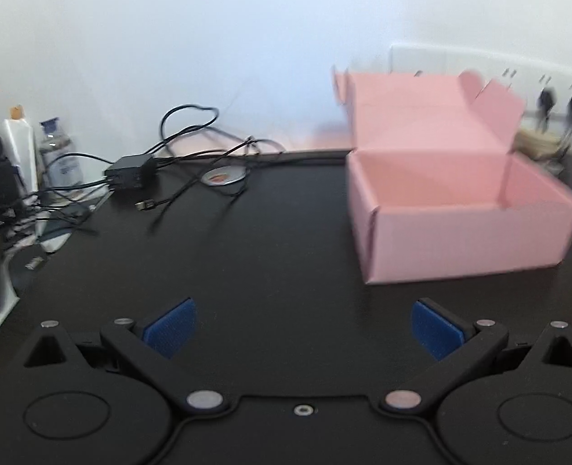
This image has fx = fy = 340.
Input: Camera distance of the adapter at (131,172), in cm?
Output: about 40 cm
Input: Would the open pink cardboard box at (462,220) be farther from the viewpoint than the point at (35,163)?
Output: no
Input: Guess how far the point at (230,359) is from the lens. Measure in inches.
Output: about 7 in
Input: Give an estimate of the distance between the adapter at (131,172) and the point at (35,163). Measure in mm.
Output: about 287 mm
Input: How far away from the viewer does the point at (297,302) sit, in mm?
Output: about 219 mm
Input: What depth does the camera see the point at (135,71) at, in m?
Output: about 0.46 m
